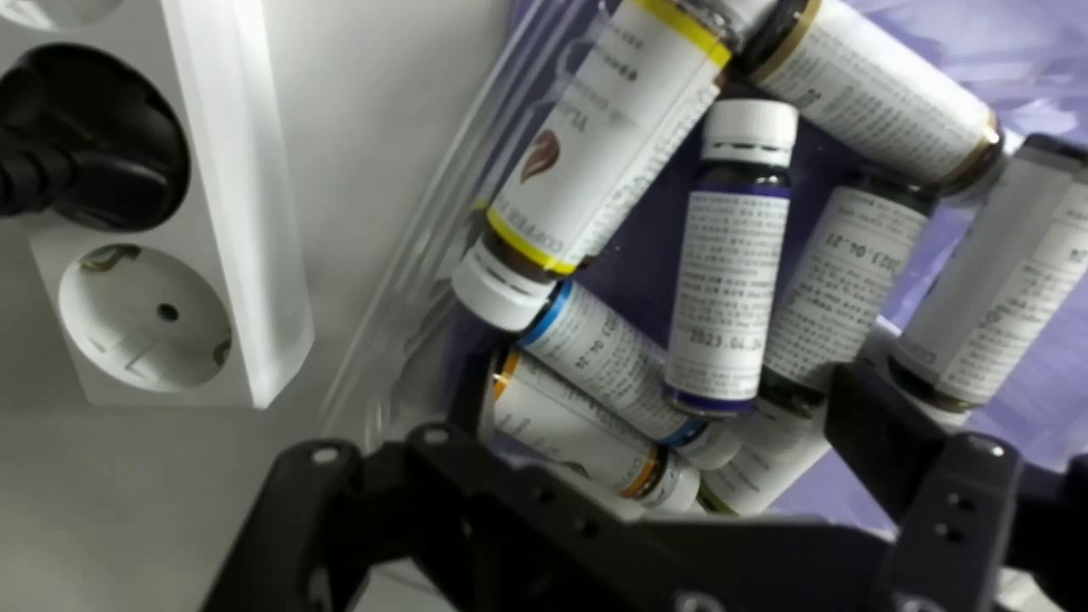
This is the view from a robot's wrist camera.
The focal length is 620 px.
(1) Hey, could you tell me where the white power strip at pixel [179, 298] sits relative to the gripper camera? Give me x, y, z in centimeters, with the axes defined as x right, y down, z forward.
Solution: -9.9, -0.3, 16.9
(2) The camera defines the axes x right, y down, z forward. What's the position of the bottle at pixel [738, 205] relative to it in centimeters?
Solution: 4.4, -2.4, 14.5
